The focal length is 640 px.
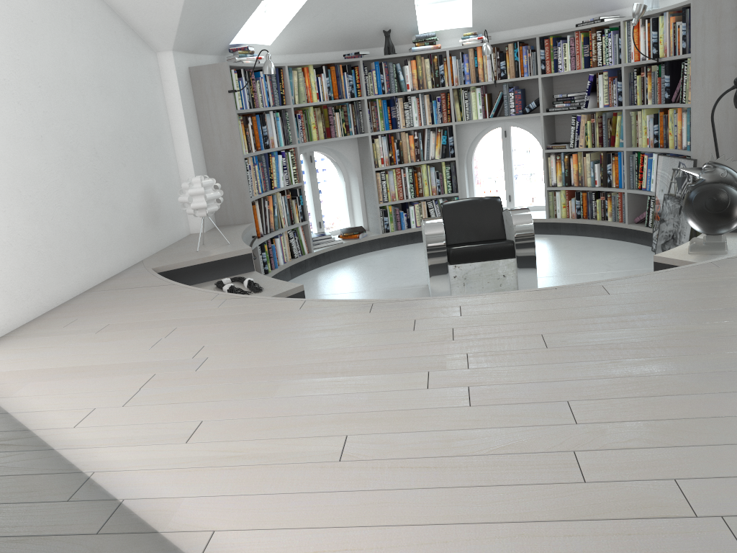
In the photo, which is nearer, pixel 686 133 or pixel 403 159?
pixel 686 133

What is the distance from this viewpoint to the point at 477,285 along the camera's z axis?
16.1ft

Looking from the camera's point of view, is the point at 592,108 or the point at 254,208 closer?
the point at 254,208

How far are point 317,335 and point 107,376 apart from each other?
811 millimetres

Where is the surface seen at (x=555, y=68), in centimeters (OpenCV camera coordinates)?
(186, -189, 637)

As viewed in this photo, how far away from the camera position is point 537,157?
3061cm

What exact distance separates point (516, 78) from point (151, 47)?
3.61 meters

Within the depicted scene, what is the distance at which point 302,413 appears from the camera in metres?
1.92

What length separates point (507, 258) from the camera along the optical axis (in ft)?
16.0

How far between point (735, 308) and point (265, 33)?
5.08 meters

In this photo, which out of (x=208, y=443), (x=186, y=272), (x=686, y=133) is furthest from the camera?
(x=686, y=133)

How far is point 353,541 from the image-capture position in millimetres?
1330

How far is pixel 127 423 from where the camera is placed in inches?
78.7

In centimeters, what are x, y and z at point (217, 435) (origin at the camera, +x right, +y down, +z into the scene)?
(-44, 52, 185)

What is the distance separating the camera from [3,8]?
3.32 meters

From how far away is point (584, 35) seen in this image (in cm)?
612

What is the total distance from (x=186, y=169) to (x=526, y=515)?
4523mm

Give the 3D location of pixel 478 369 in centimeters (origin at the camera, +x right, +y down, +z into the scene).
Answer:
(36, 37, 208)

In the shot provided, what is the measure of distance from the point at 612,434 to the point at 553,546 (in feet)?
1.51

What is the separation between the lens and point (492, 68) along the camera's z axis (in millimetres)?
6542

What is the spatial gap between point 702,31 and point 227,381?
4516 mm

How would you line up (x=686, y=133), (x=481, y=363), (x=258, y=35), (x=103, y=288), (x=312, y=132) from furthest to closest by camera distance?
1. (x=312, y=132)
2. (x=258, y=35)
3. (x=686, y=133)
4. (x=103, y=288)
5. (x=481, y=363)

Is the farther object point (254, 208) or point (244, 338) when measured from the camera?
point (254, 208)
